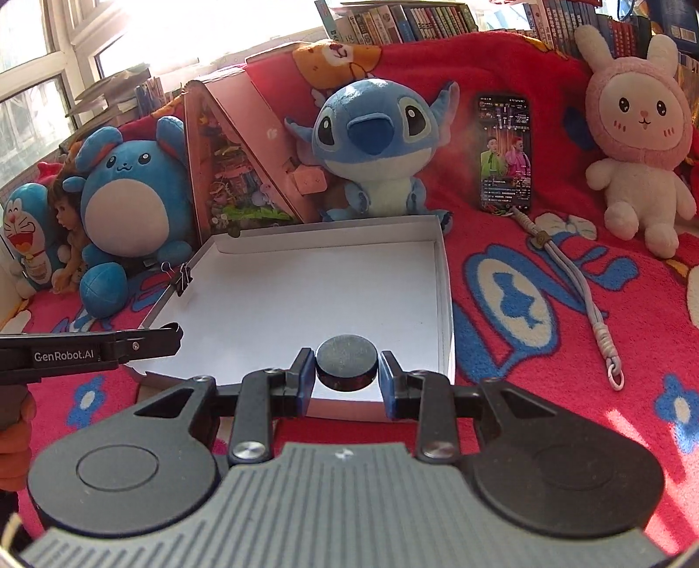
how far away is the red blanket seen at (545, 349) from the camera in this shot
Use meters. 0.224 m.
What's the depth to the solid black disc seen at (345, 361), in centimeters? 12.8 cm.
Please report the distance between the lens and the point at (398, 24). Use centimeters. 36.6 cm.
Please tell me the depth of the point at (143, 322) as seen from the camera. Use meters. 0.293 m.
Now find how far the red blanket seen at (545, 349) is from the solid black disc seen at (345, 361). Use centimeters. 19.1 cm.
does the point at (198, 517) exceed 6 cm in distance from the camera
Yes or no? No.
